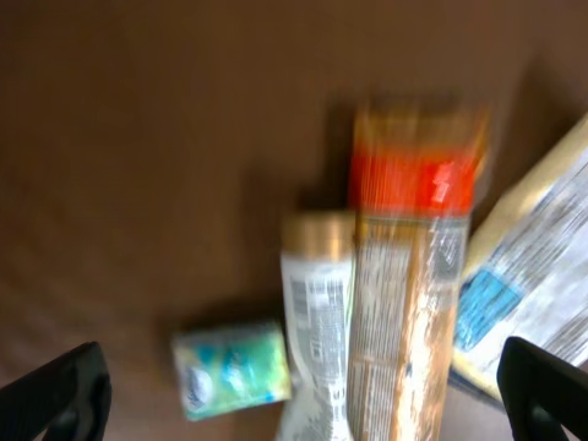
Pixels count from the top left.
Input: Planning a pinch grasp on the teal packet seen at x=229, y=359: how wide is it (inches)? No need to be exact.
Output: About 3 inches
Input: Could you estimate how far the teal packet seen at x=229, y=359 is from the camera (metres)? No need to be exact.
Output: About 0.27 metres
